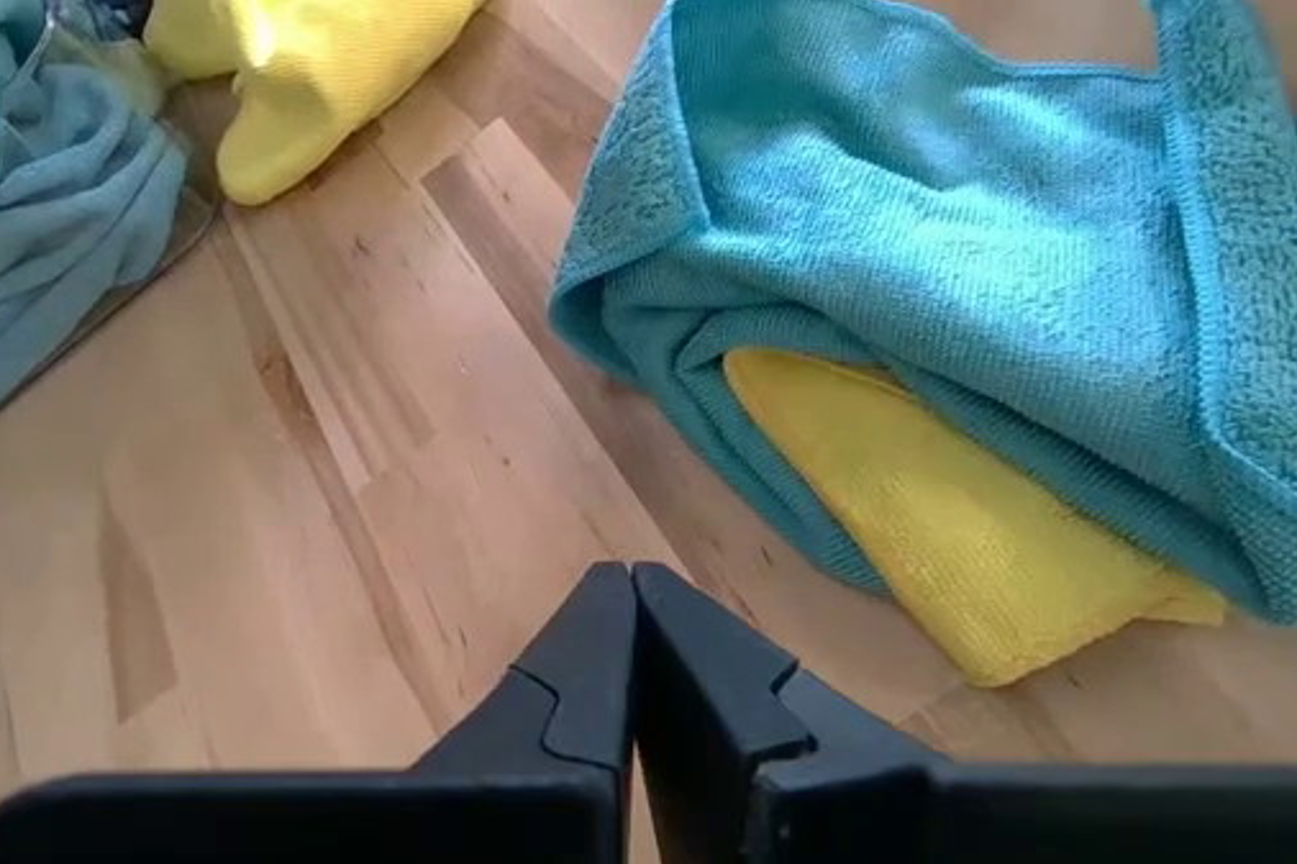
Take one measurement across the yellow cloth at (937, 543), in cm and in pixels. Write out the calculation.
Physical span ≈ 4.3 cm
Edge pixels: (900, 600), (996, 454)
Apparent span = sqrt((996 - 900)^2 + (600 - 454)^2) = 175 px
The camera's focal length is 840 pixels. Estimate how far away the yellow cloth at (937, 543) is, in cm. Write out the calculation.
Depth = focal length * physical span / apparent span = 840 * 4.3 / 175 = 20.6 cm
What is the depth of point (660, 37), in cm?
24.3
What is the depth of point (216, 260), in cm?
39.4
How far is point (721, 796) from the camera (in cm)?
6.7
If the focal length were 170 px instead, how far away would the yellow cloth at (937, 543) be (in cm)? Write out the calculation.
Depth = focal length * physical span / apparent span = 170 * 4.3 / 175 = 4.2 cm
